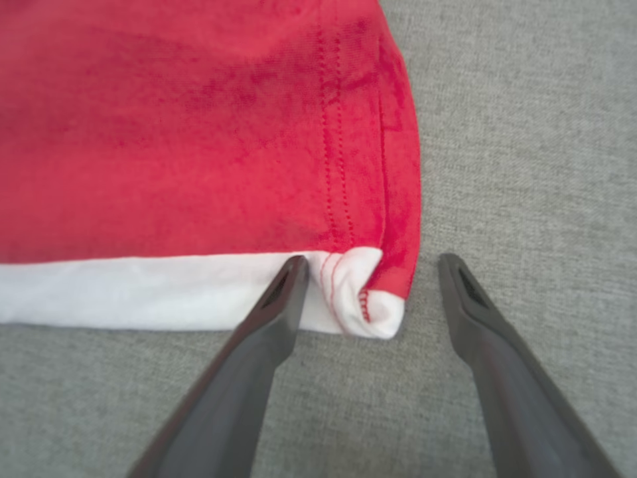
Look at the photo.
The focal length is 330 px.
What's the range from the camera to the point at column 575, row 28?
11.0 centimetres
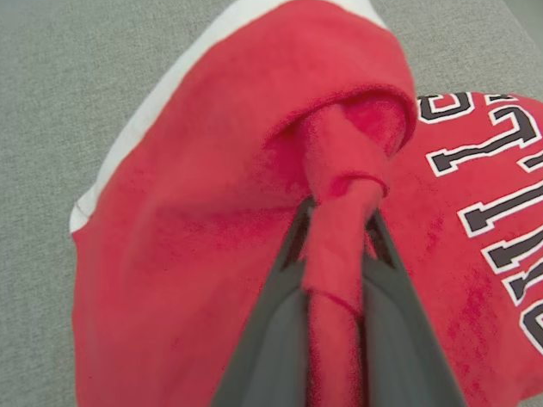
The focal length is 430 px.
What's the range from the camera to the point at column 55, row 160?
24.5 centimetres
